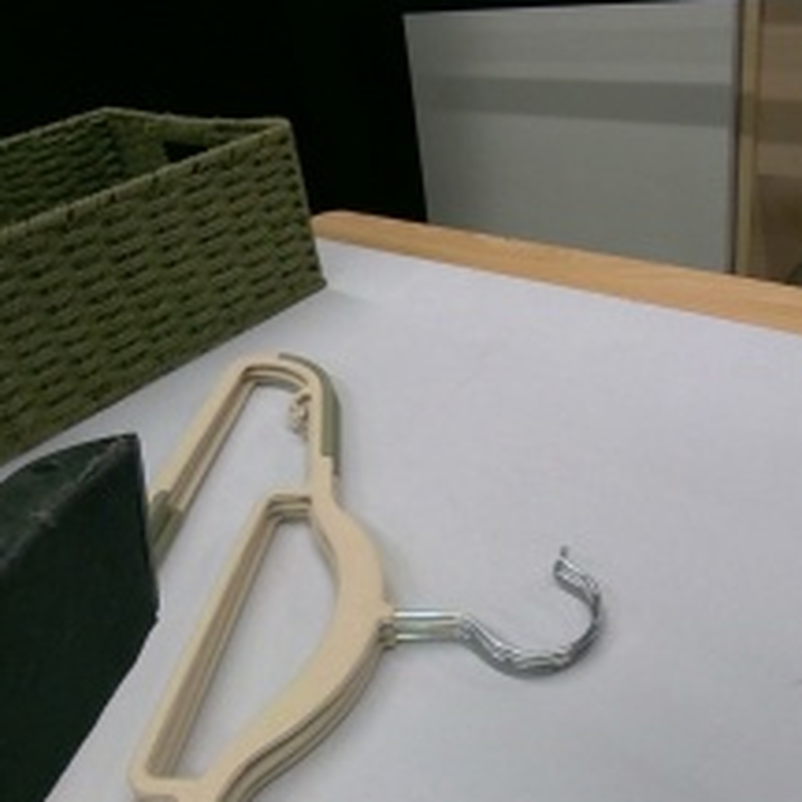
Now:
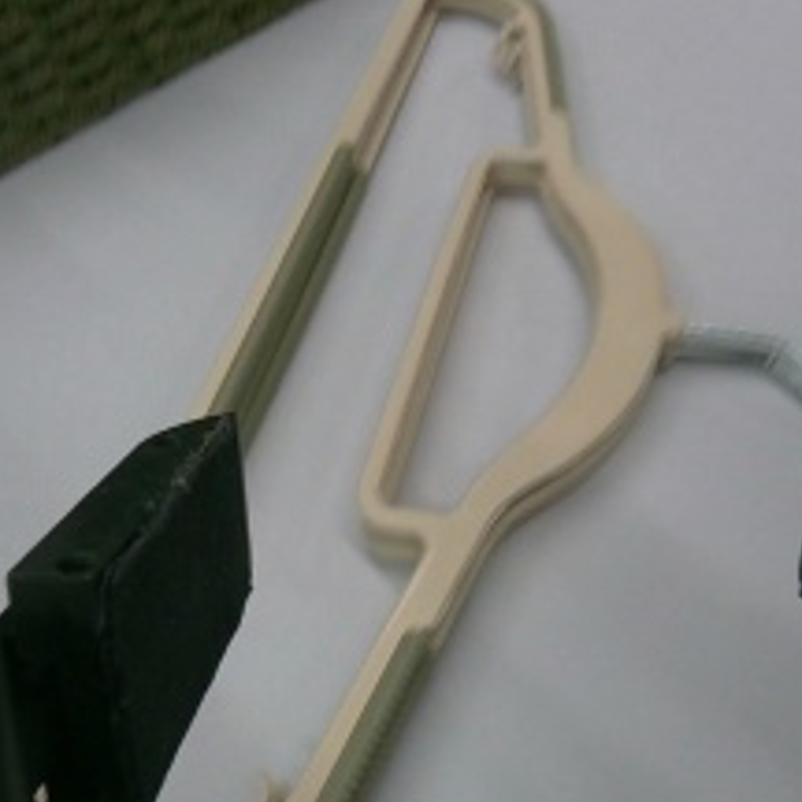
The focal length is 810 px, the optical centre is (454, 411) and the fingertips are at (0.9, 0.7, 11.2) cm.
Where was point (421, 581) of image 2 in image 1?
out of view
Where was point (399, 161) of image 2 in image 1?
[209, 501]
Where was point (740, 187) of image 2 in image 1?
[458, 503]
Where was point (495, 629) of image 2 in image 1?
out of view
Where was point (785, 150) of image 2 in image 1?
[493, 473]
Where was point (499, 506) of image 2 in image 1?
[238, 767]
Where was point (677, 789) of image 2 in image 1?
out of view
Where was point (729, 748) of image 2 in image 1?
out of view
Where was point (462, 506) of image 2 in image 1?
[209, 771]
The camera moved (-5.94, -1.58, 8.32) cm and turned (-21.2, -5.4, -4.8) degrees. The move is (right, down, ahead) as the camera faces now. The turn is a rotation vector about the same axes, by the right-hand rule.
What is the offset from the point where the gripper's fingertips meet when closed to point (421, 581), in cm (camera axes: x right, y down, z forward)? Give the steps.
Match in image 1: out of view, so can't triangulate
Estimated depth ≈ 20.3 cm
Right of the camera = (x - centre x) · depth / focal length = (421 - 454) · 20.3 / 810 = -0.8 cm
Down from the camera = (y - centre y) · depth / focal length = (581 - 411) · 20.3 / 810 = 4.3 cm
Offset = (right, down, depth) - fingertips = (-0.8, 4.3, 20.3) - (0.9, 0.7, 11.2) = (-1.7, 3.6, 9.1) cm
Between the fingers? no
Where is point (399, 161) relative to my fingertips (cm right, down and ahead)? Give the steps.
Match in image 1: (209, 501)
Lens distortion: small
With the camera's turn undone = (209, 501) rotated by (21.2, 5.4, 4.8) degrees = (291, 179)
Shift in x = 291 - 399 = -108 px
Pixels from centre = 291 - 454 = -163 px
Depth = (focal length · move right - pixels from centre · move ahead) / shift = (810 · (-5.94) - (-163) · 8.32) / (-108) = (-4811.4 - (-1356.16)) / (-108) = -3455.24 / (-108) = 32.0 cm
Right of the camera = (x - centre x) · depth / focal length = (399 - 454) · 32.0 / 810 = -2.2 cm
Down from the camera = (y - centre y) · depth / focal length = (161 - 411) · 32.0 / 810 = -9.9 cm
Offset = (right, down, depth) - fingertips = (-2.2, -9.9, 32.0) - (0.9, 0.7, 11.2) = (-3.1, -10.6, 20.8) cm
Between the fingers? no
